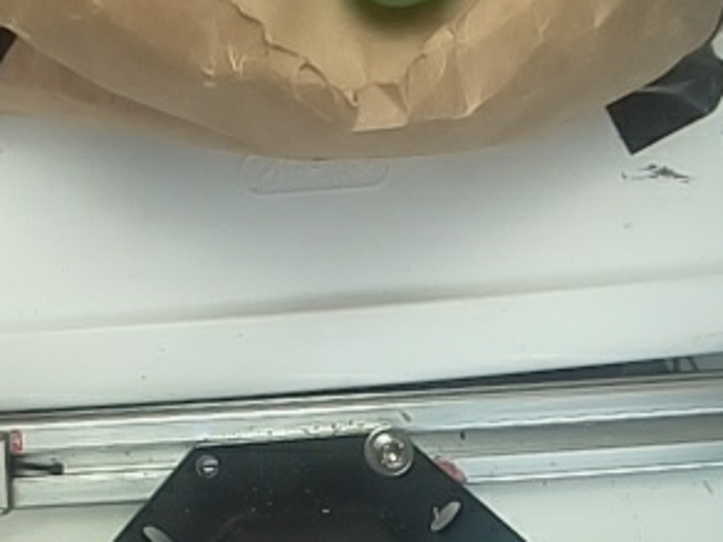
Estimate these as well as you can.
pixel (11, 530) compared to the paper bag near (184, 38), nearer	the paper bag near (184, 38)
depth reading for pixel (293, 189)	29 cm
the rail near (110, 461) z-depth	27 cm
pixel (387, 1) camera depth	27 cm
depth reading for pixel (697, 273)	30 cm
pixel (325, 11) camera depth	29 cm
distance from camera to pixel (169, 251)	28 cm
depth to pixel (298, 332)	28 cm
